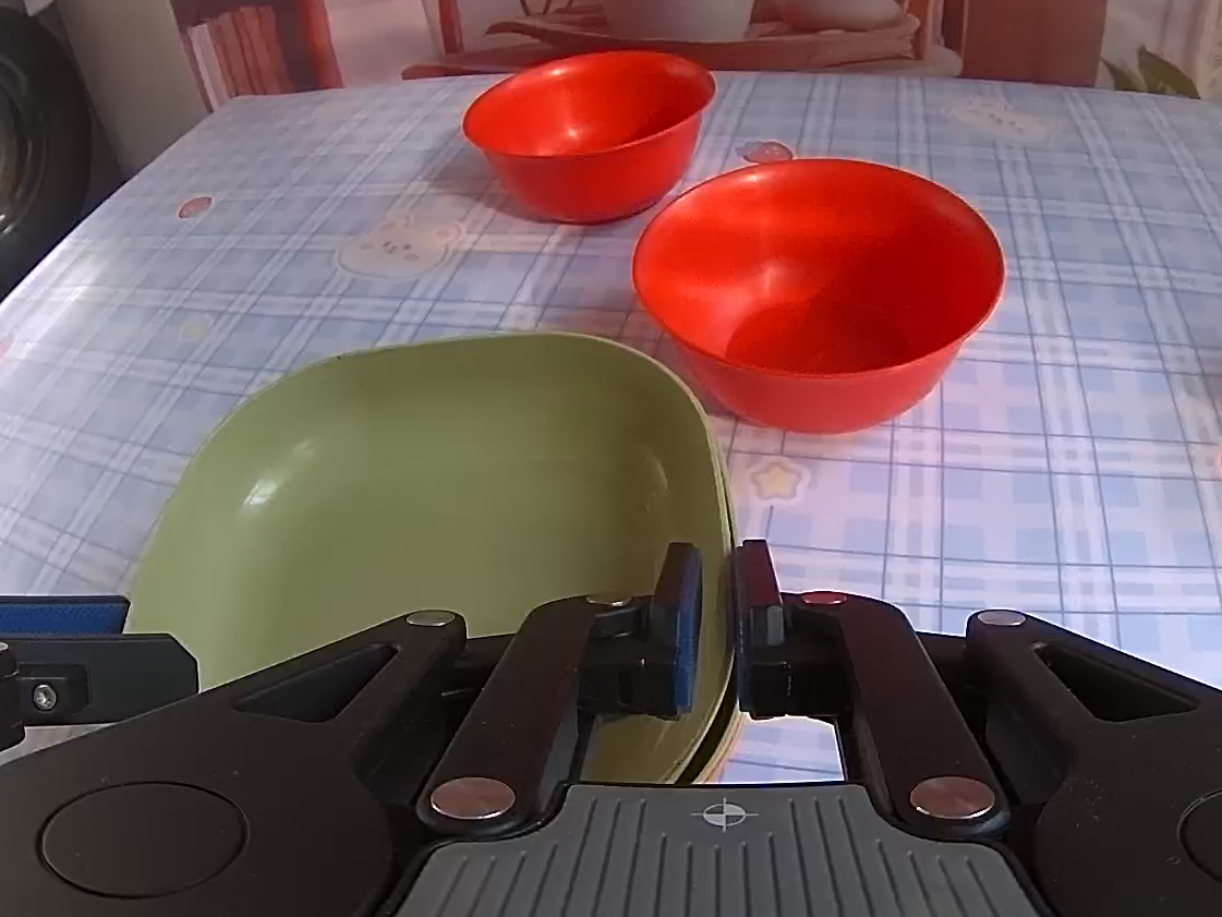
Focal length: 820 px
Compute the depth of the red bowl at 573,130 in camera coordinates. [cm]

about 41.4 centimeters

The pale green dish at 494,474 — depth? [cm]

about 20.4 centimeters

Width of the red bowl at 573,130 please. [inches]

about 3.7 inches

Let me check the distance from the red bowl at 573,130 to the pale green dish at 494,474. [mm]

about 259 millimeters

